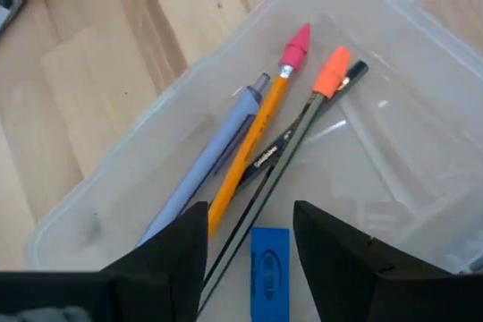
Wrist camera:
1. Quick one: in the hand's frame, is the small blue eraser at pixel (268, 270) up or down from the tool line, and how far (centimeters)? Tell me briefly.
4.5 centimetres down in the tool frame.
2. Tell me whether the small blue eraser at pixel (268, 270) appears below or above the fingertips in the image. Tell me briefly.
In the image, the small blue eraser at pixel (268, 270) is below the fingertips.
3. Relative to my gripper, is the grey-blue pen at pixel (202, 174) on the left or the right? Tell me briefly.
Left, no doubt.
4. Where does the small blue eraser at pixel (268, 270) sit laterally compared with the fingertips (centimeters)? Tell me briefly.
1.3 centimetres right, more or less.
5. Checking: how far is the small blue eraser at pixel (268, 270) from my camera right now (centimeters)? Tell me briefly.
14.4 centimetres from the camera.
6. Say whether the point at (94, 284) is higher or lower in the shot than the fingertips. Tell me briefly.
In the shot, the point at (94, 284) appears lower than the fingertips.
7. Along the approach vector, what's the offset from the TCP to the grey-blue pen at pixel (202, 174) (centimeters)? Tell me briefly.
Estimated 4.9 centimetres.
